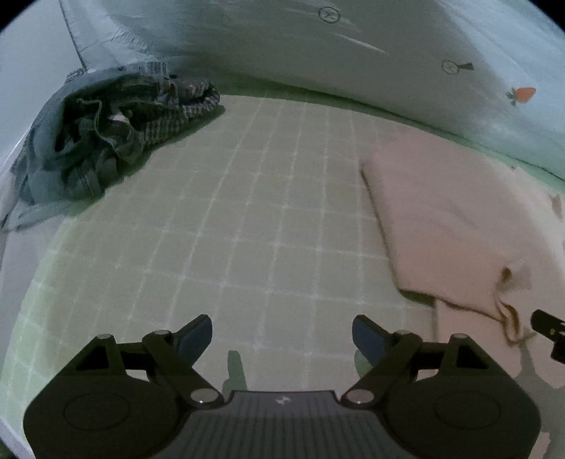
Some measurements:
What's the depth of the point at (441, 219) in this frame? Reply in plain English.
From the lens, the point at (441, 219) is about 26.4 cm away.
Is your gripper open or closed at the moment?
My gripper is open.
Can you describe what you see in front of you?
A pinkish piece of fabric is partly folded on the right of a pale green surface with grid lines, a dark bluish-grey heap of cloth lies at the upper left, and my black gripper is in the foreground.
How far is the spot at (313, 264) from me, looking through this camera? Reply in plain English.
The image puts the spot at (313, 264) at a depth of 23.1 cm.
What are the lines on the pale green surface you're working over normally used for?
Measuring and lining things up
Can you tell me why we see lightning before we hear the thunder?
Light travels much faster than sound, so the flash reaches us first.
How far away does the green grid mat at (247, 212) sit from the point where this was shot? Reply in plain English.
The range from the camera to the green grid mat at (247, 212) is 26.3 cm.
